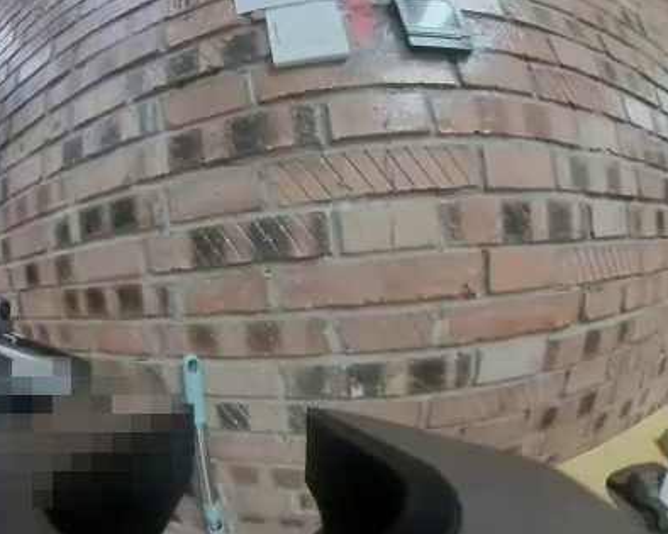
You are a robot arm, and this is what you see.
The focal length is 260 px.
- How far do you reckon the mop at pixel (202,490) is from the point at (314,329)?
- They're about 0.37 metres apart.
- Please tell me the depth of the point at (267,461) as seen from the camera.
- The point at (267,461) sits about 0.32 metres away.
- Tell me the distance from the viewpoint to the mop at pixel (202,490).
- I'd estimate 0.32 metres.
